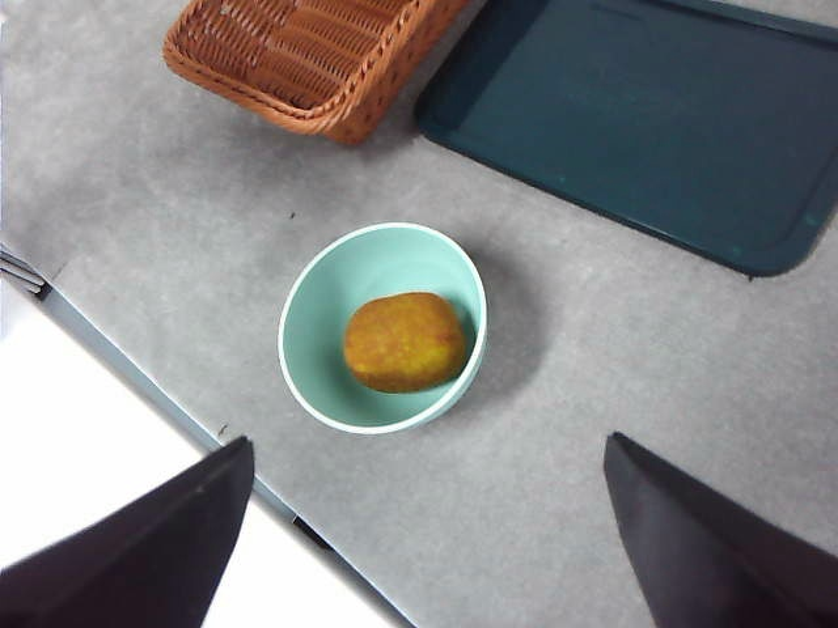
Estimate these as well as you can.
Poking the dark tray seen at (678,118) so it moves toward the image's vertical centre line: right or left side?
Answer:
Right
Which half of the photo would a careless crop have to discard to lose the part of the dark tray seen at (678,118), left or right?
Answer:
Right
